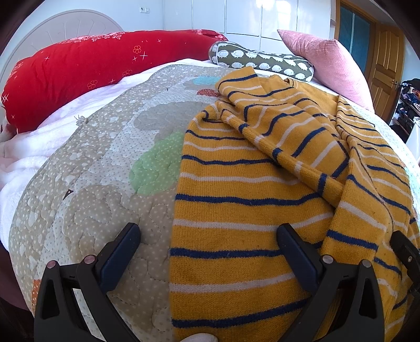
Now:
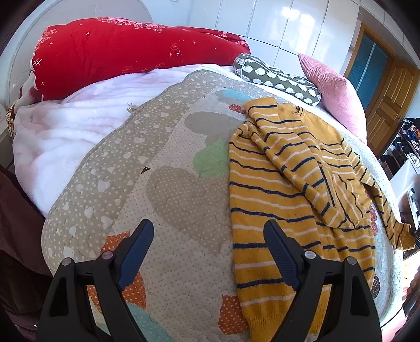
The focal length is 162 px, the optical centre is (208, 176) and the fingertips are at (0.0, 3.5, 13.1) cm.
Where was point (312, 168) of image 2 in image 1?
[326, 144]
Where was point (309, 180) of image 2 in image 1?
[326, 167]
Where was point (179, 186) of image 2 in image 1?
[100, 216]
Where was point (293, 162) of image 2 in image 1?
[293, 140]
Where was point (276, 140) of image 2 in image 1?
[261, 114]
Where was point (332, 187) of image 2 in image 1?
[362, 168]
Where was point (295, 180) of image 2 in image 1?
[301, 172]
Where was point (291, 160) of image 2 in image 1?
[288, 137]
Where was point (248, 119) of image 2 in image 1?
[219, 98]
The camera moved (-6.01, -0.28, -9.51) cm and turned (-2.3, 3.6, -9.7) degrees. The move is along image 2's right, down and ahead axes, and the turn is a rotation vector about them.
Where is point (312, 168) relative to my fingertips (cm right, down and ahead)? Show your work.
Match in image 1: (326, 144)
Lens distortion: noticeable, but triangulation still works here
Corrected for the turn = (326, 144) rotated by (2.3, -3.6, 9.7) degrees = (316, 158)
Shift in y = 158 - 168 = -10 px
Pixels from centre = 158 - 176 = -18 px
Depth = (focal length * move down - pixels from centre * move ahead) / shift = (162 * (-0.28) - (-18) * (-9.51)) / (-10) = (-45.36 - 171.18) / (-10) = -216.54 / (-10) = 21.7 cm
Right of the camera ≈ 16.5 cm
Down from the camera ≈ -1.4 cm
Offset = (right, down, depth) - fingertips = (16.5, -1.4, 21.7) - (0.0, 3.5, 13.1) = (16.5, -4.9, 8.6) cm
Between the fingers? no
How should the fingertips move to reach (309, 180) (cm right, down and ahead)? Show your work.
Match in image 1: (326, 167)
Lens distortion: too large to triangulate
Depth ≈ 21.1 cm
Right of the camera ≈ 15.4 cm
Down from the camera ≈ 0.6 cm
Offset = (right, down, depth) - fingertips = (15.4, 0.6, 21.1) - (0.0, 3.5, 13.1) = (15.4, -2.9, 8.0) cm
Between the fingers? no
